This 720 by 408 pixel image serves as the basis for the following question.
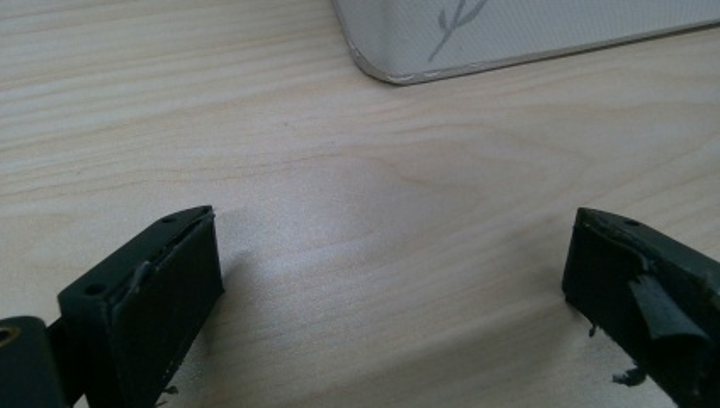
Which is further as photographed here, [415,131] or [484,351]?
[415,131]

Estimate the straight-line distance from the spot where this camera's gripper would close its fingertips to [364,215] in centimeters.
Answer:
2.7

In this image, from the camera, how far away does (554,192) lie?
5.78 inches

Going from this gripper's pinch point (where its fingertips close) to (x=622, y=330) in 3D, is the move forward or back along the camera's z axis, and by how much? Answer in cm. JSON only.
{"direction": "back", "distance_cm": 3.2}

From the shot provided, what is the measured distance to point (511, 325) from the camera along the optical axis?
0.124 m

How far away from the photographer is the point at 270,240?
0.438 ft

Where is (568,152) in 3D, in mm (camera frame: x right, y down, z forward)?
(88, -22, 156)

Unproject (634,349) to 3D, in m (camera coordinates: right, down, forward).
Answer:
(0.059, 0.031, 0.078)

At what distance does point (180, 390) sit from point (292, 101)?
11.5 cm

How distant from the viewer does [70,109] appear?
153mm

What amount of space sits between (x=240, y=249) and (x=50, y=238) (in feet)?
0.219

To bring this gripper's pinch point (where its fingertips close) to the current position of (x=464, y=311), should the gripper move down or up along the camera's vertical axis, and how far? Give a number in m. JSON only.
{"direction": "down", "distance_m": 0.029}

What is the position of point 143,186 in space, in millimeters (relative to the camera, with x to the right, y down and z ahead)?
(-82, -7, 139)

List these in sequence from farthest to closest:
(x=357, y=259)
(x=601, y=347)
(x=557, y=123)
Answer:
(x=557, y=123) → (x=357, y=259) → (x=601, y=347)

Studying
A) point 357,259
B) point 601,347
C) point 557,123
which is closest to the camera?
point 601,347

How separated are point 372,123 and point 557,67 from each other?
98 millimetres

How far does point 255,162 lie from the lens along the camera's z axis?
146mm

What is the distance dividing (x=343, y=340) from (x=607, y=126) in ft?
0.478

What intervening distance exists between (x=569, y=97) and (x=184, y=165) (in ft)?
0.561

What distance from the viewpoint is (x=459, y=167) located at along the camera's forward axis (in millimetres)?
150

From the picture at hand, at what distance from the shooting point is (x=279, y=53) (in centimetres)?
17.2

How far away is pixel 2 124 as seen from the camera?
148 mm

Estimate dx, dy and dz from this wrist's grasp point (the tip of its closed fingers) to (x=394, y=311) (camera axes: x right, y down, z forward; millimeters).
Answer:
(2, 29, 11)

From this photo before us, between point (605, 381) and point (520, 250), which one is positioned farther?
point (520, 250)

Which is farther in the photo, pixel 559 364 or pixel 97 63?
pixel 97 63

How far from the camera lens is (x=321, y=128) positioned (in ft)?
0.508

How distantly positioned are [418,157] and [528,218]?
4.9cm
